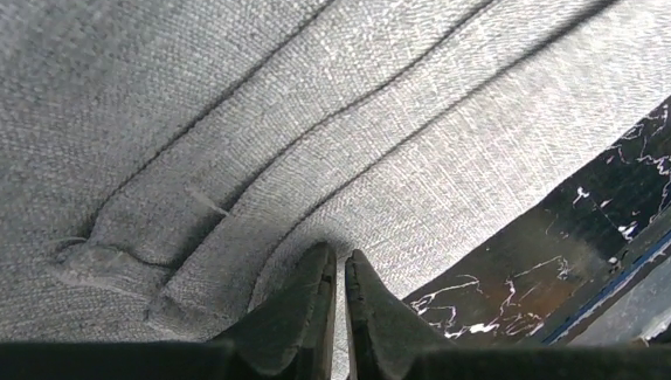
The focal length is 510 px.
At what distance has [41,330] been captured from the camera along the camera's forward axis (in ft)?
0.401

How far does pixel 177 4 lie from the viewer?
0.287 feet

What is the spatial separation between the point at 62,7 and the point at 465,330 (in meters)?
0.257

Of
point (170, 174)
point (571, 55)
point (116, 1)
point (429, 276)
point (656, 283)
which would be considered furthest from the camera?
point (656, 283)

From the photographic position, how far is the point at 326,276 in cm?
12.9

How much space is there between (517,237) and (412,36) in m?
0.142

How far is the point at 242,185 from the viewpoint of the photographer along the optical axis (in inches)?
4.82

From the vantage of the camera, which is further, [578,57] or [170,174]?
[578,57]

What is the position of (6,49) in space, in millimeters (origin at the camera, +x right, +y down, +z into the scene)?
(-52, -22, 80)

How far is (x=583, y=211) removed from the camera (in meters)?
0.247

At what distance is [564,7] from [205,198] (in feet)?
0.334

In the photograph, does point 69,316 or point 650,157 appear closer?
point 69,316

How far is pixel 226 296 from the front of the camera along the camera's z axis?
0.475 feet

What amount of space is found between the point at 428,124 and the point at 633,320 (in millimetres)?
570

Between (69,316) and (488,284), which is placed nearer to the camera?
(69,316)

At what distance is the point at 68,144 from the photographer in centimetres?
9.5

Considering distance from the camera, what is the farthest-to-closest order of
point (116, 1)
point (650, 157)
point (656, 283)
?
point (656, 283) → point (650, 157) → point (116, 1)

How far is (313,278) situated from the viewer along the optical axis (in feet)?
0.374

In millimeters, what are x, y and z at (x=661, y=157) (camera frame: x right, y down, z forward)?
(167, -17, 253)

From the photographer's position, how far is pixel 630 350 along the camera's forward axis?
3.3 centimetres

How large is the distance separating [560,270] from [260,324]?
0.254 metres

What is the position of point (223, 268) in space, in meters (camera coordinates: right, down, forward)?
(-0.030, 0.021, 0.137)

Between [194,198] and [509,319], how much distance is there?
9.88 inches
